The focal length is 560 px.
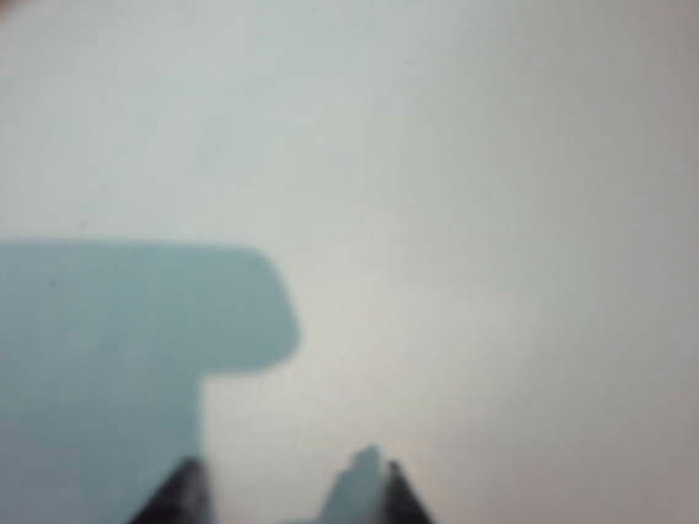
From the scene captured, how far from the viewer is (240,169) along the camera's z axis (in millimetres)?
105

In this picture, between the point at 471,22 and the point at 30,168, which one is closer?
the point at 30,168

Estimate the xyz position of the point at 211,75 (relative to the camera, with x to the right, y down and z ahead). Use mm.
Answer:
(-26, -35, 106)

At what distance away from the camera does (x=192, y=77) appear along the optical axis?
105 mm

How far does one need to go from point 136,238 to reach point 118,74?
0.03 meters

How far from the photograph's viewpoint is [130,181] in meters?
0.10

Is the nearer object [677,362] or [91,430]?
[91,430]

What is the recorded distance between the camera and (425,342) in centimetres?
10.9

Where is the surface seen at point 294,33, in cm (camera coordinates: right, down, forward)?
(-1.1, -4.5, 11.1)

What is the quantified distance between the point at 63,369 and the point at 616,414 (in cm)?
10.6

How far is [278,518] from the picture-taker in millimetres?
100

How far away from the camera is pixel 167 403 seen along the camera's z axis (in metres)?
0.10

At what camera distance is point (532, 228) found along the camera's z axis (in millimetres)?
116

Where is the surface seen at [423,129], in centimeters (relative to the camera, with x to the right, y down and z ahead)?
(1.5, -2.7, 11.4)

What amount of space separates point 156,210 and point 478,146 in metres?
0.07

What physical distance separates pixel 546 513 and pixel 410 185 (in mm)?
70

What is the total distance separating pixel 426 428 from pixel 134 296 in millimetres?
59

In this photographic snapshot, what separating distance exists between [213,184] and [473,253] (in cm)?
5.3

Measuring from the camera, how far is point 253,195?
10.5 centimetres

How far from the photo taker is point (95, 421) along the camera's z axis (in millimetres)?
95
